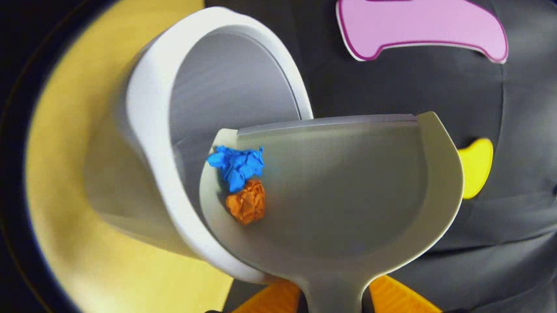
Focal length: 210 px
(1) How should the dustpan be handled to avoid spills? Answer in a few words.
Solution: Keep it level until over the bin.
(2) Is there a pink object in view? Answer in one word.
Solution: Yes
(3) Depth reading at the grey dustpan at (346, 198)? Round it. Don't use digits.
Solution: Fifteen centimetres
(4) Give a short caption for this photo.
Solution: Dustpan with crumpled scraps beside a white bin
